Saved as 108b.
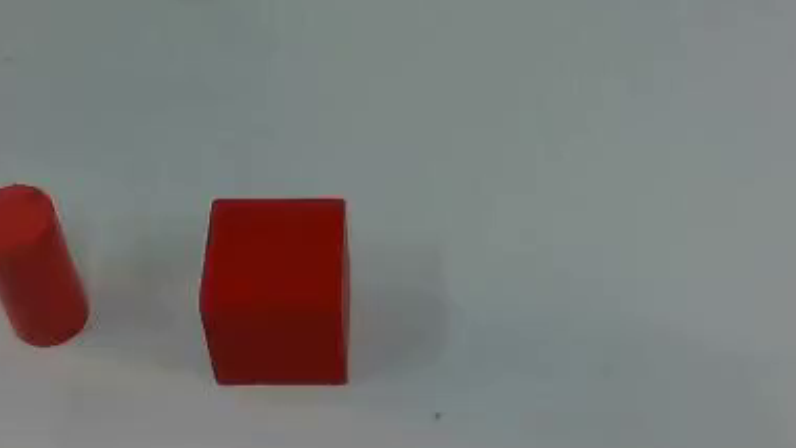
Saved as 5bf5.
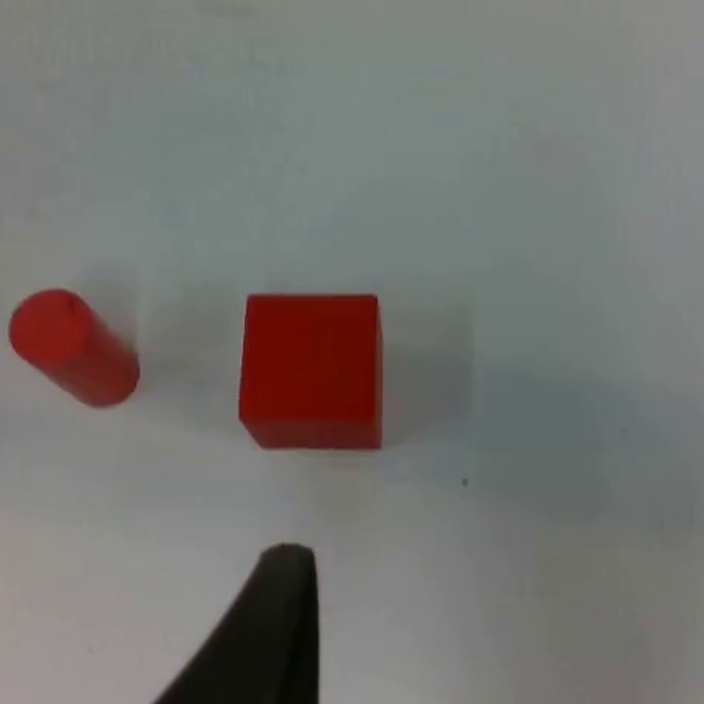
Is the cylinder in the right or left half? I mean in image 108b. left
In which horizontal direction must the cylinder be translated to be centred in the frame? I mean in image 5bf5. right
